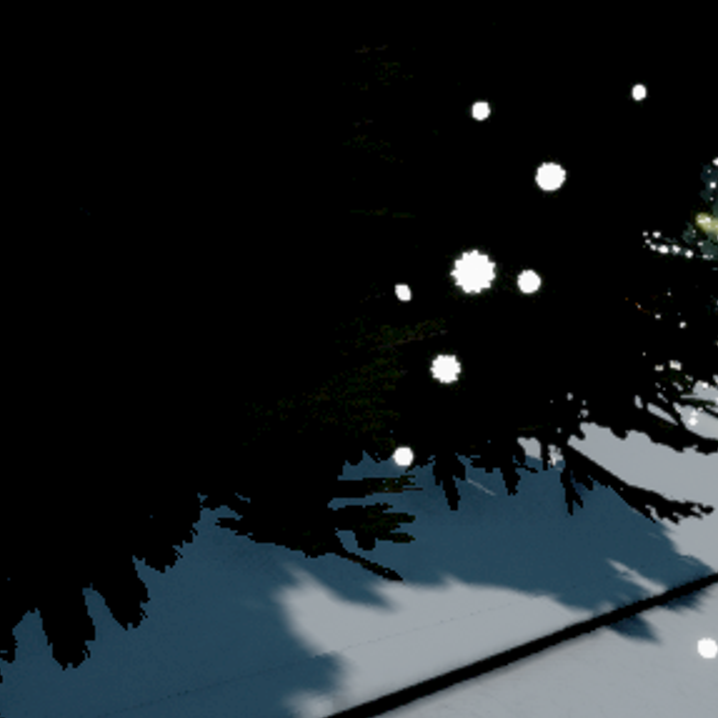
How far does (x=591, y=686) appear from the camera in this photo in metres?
5.21

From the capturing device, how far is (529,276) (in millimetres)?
5679

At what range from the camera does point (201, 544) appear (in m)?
5.05

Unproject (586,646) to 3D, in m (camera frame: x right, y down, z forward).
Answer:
(1.72, 2.20, 5.80)

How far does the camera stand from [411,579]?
558 cm

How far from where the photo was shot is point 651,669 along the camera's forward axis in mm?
5782

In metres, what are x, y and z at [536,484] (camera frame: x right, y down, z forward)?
(2.17, 1.58, 9.40)

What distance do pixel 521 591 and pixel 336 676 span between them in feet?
7.99

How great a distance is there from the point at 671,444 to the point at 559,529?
1.76 metres

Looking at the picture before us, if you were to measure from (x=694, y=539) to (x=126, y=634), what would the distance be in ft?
25.0

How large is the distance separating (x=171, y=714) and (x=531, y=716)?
2.27 meters

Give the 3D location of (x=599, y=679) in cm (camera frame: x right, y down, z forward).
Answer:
(168, 226, 535)

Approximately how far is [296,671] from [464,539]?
9.88 ft

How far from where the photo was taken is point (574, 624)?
19.0 feet

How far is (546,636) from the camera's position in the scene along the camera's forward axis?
5.46m

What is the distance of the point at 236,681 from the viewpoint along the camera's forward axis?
375cm

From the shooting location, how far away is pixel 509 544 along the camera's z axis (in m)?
7.00
